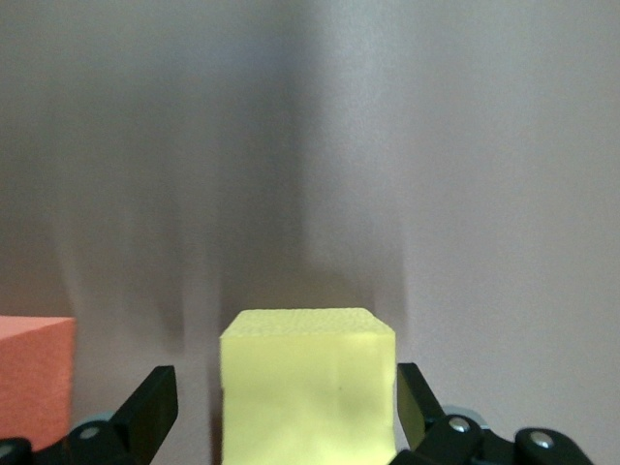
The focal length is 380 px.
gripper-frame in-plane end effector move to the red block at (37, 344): 10.1 cm to the left, 1.6 cm up
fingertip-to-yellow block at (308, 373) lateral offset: 0.9 cm to the right
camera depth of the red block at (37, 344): 15.1 cm
